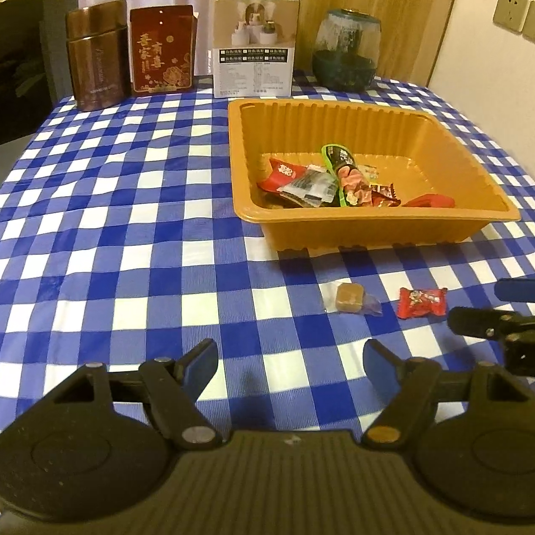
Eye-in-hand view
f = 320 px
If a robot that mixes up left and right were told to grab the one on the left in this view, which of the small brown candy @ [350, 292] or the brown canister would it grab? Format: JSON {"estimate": "the small brown candy"}
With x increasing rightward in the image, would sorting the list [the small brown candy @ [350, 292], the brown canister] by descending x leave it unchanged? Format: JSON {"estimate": "yes"}
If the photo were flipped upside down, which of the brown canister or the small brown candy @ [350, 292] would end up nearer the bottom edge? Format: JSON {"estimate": "the brown canister"}
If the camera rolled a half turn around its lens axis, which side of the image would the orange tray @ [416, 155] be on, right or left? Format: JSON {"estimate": "left"}
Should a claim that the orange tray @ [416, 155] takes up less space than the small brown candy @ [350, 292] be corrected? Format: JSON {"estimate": "yes"}
